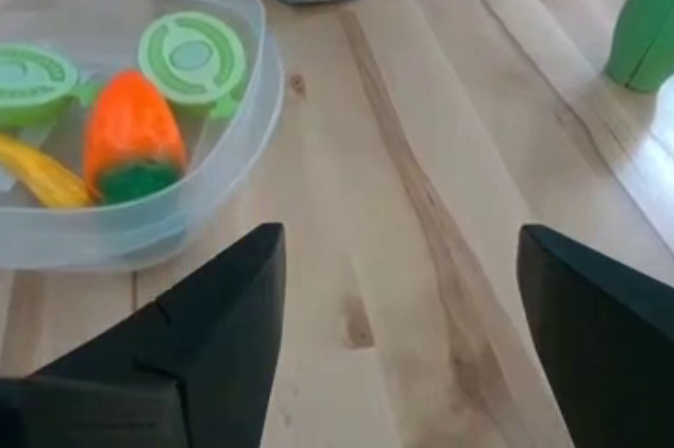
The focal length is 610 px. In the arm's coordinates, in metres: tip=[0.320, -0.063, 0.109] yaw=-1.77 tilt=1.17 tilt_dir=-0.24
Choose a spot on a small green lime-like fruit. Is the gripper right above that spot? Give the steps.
Small green lime-like fruit: pixel (135, 179)
Spot straight below the gripper: below the picture
Error right in the picture: about -0.087 m
Error up in the picture: about 0.088 m
Picture right, in the arm's axes = (cos(yaw), sin(yaw)) = (cos(-1.77), sin(-1.77)) = (-0.198, -0.980)
Picture up, in the arm's axes = (-sin(yaw), cos(yaw)) = (0.980, -0.198)
Move = error right * picture right + error up * picture up = -0.087 * (-0.198, -0.980) + 0.088 * (0.980, -0.198) = (0.103, 0.068) m
Goal = tip + move = (0.320, -0.063) + (0.103, 0.068) = (0.423, 0.005) m
Distance to move = sqrt(0.103^2 + 0.068^2) = 0.123 m
Lined up (within 0.02 m)? 0.123 >= 0.02, so no
